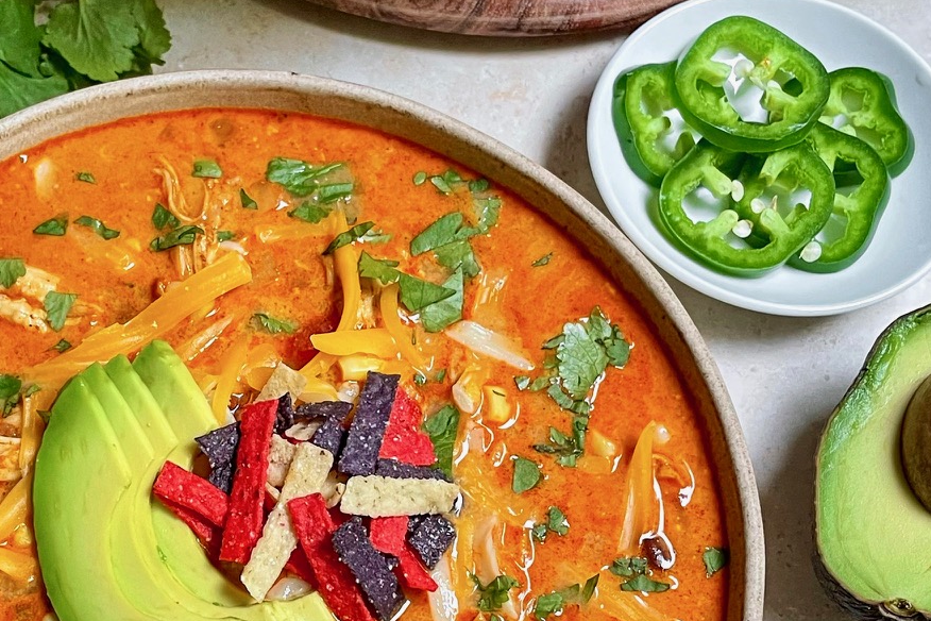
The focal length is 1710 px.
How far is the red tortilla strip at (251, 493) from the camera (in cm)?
32.7
